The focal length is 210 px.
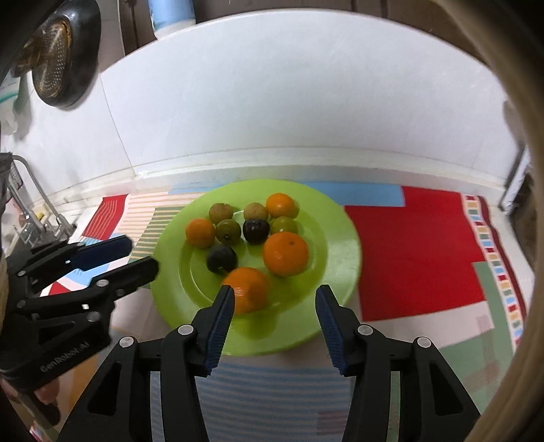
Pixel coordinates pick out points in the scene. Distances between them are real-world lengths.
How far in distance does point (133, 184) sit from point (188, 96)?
0.611 feet

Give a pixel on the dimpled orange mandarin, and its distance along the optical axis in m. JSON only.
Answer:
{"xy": [250, 289], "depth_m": 0.151}

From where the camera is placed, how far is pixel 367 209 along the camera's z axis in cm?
24.8

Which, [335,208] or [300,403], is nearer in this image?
[300,403]

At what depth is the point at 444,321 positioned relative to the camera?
14.2 centimetres

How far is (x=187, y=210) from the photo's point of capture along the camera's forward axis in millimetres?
250

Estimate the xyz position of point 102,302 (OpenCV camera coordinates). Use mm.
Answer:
(-98, 39, 84)

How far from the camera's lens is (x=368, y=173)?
255 millimetres

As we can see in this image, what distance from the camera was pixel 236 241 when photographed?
0.716ft

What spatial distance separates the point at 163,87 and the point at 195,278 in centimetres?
24.3

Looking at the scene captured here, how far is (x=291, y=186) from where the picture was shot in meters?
0.263

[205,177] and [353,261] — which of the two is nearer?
[353,261]

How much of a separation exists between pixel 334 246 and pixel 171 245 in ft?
0.578

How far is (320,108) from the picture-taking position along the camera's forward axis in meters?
0.214

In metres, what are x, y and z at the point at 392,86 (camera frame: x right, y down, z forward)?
(0.140, -0.176, 0.173)

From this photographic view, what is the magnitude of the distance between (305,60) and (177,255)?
10.17 inches

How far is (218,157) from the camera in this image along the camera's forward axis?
27.4 cm

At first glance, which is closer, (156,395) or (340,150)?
(156,395)
